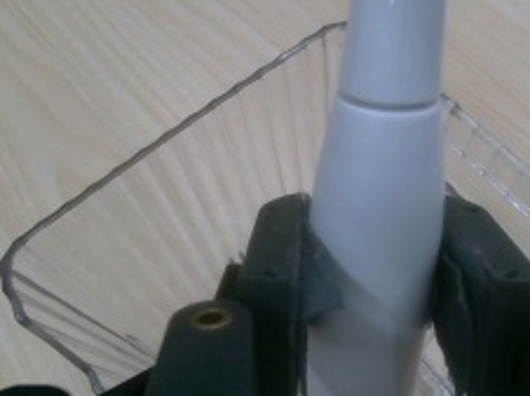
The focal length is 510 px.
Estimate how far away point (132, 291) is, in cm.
20.6
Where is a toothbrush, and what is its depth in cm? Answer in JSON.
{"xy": [378, 198], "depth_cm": 8.2}
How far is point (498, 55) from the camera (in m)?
0.267
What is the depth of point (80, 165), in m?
0.236
